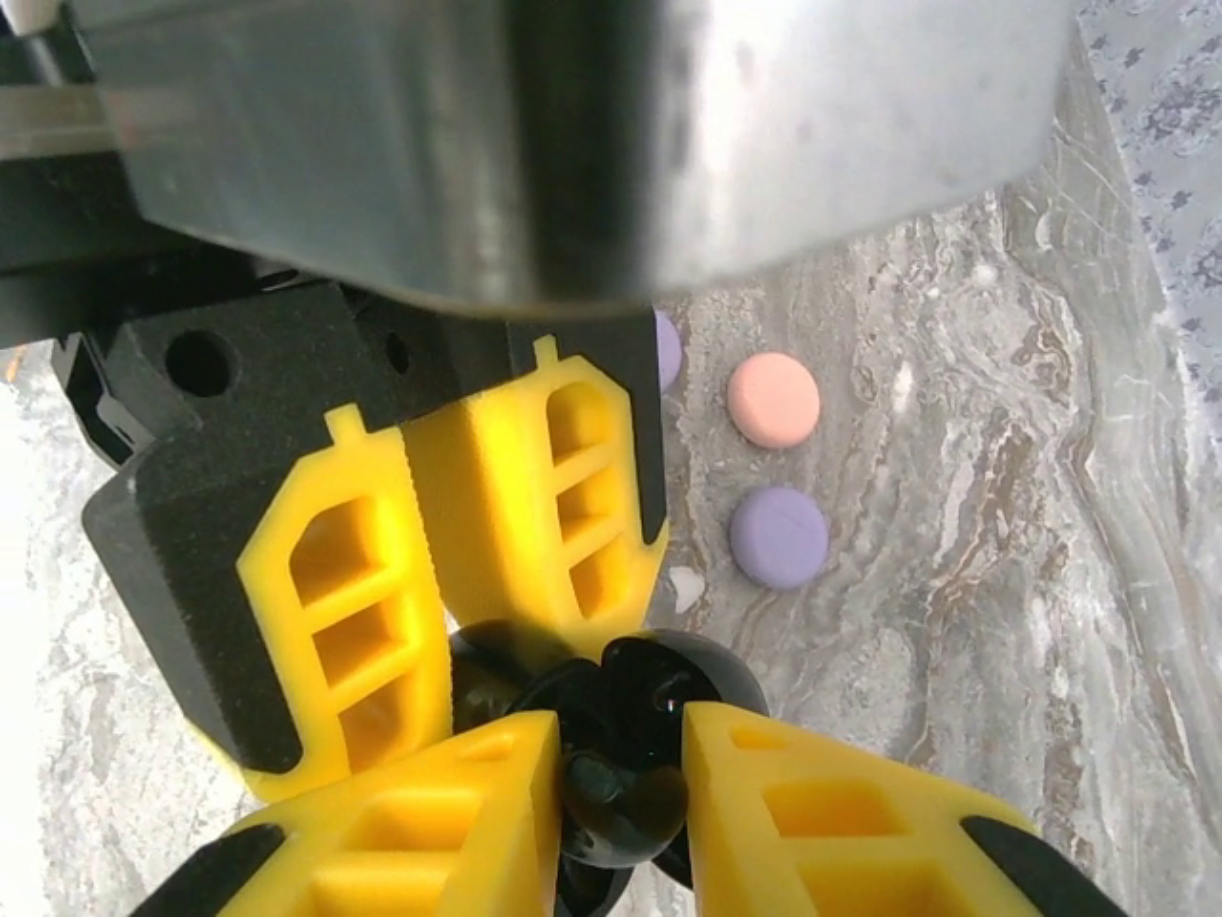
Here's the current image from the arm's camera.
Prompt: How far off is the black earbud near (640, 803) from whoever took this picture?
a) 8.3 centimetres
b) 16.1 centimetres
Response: a

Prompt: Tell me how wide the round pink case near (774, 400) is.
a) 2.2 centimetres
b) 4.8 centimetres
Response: b

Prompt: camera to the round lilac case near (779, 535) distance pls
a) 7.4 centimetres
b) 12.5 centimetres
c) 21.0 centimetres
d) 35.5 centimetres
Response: d

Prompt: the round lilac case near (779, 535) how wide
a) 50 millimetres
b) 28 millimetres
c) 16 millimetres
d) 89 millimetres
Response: a

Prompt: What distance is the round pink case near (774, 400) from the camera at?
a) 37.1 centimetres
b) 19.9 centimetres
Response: a

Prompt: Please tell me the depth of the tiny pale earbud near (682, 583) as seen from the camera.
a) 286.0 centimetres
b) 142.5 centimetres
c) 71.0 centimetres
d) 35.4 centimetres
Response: d

